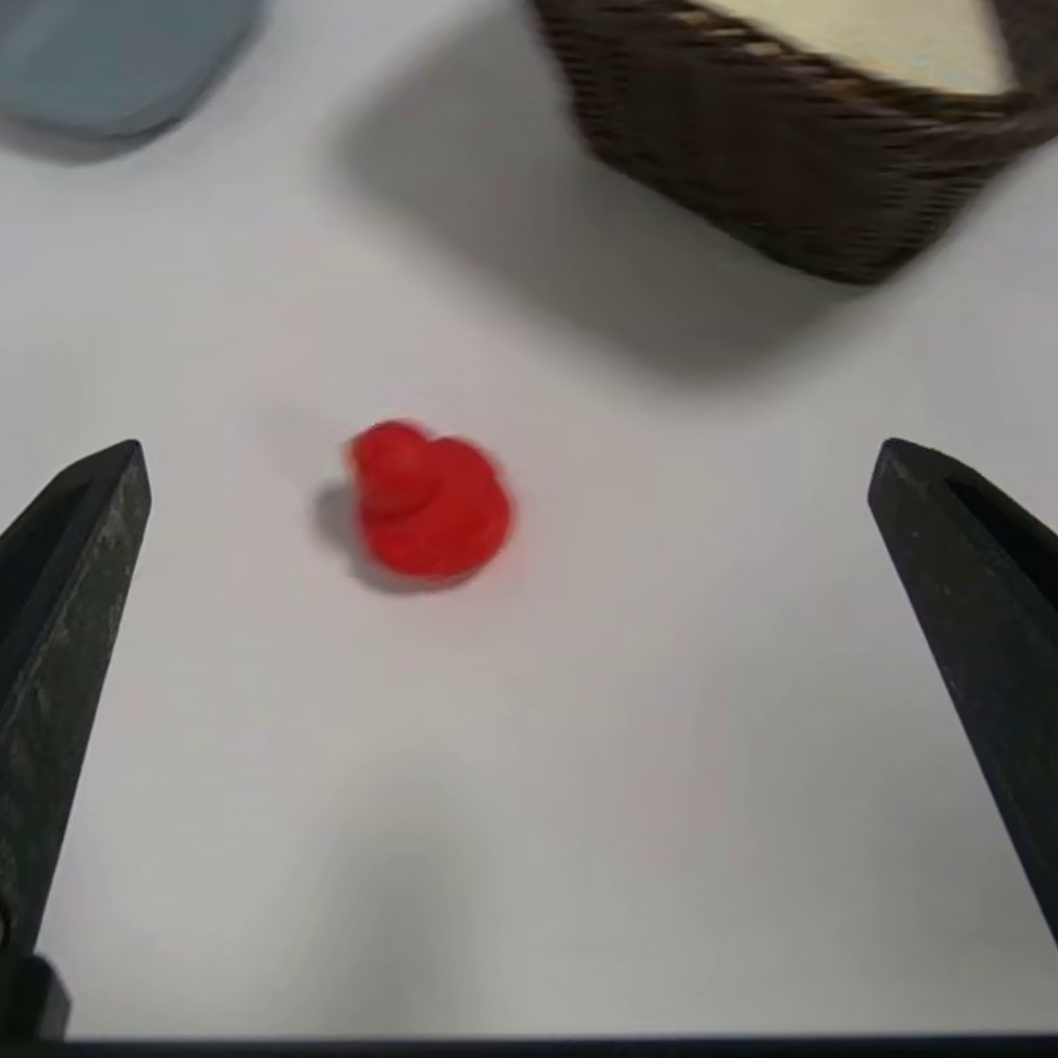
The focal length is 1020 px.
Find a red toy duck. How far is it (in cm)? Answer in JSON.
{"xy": [430, 500], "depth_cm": 29.9}
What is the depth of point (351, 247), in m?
0.387
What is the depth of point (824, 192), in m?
0.296
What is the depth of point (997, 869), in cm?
25.4
